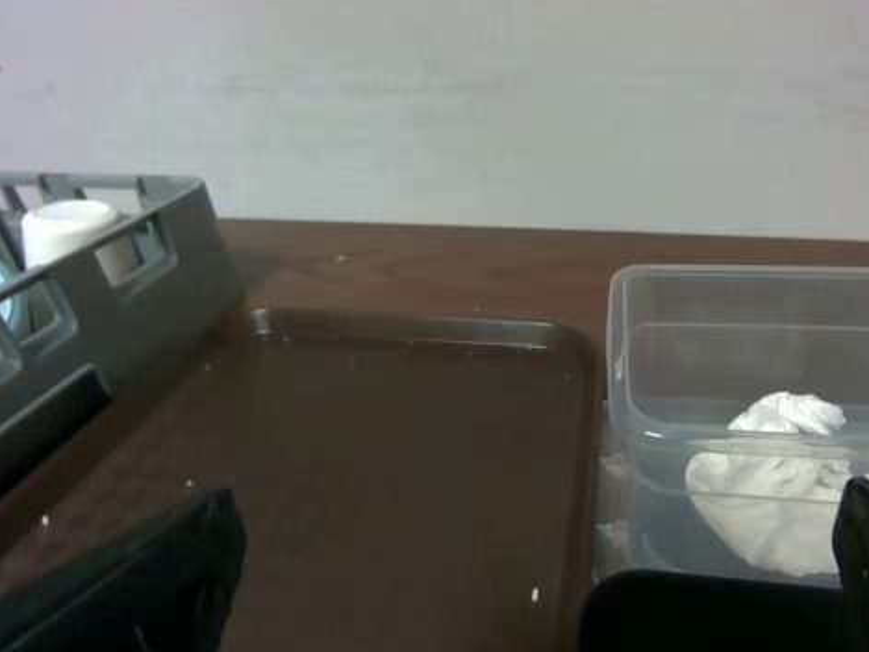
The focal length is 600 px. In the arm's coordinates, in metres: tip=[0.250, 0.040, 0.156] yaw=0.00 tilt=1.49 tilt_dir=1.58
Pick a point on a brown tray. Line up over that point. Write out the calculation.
Brown tray: at (393, 430)
Spot straight below the gripper: below the image
Error right in the image: about -0.089 m
Error up in the image: about 0.214 m
Image right, in the arm's axes = (cos(yaw), sin(yaw)) = (cos(0.00), sin(0.00)) = (1.000, 0.000)
Image up, in the arm's axes = (-sin(yaw), cos(yaw)) = (0.000, 1.000)
Move = error right * image right + error up * image up = -0.089 * (1.000, 0.000) + 0.214 * (0.000, 1.000) = (-0.089, 0.214) m
Goal = tip + move = (0.250, 0.040) + (-0.089, 0.214) = (0.161, 0.254) m
Distance to move = sqrt((-0.089)^2 + 0.214^2) = 0.232 m
Lined up already (within 0.02 m)? 0.232 >= 0.02, so no
